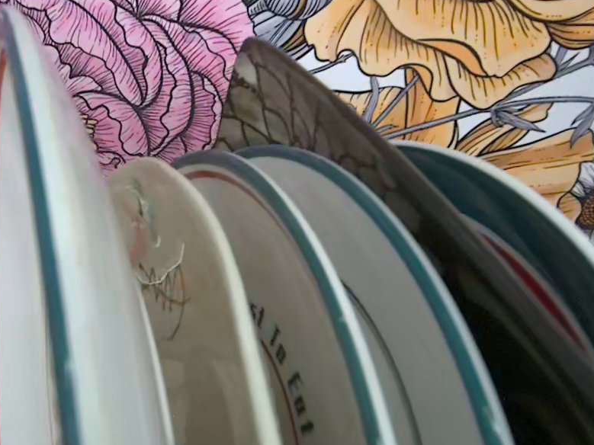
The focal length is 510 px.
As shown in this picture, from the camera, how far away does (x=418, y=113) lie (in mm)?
451

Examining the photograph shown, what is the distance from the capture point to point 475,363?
0.356 ft

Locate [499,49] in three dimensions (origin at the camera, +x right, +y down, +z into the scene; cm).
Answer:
(14.2, -12.3, 43.1)

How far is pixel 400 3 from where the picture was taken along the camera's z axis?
15.46 inches

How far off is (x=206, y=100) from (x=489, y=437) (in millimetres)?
340

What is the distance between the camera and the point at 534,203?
0.154 m

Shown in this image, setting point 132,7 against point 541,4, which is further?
point 541,4

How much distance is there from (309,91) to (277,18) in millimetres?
242

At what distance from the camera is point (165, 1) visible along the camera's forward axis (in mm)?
349

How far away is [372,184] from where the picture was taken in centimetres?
13.7

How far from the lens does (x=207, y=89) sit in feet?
1.303

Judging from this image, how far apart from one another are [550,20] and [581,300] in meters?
0.342

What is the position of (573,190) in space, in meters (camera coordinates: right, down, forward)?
(0.230, -0.029, 0.533)

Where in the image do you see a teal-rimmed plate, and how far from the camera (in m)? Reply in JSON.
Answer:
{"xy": [67, 338], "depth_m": 0.063}

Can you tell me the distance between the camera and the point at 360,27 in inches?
15.59

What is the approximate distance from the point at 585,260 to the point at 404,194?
4.6 cm

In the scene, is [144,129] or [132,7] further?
[144,129]
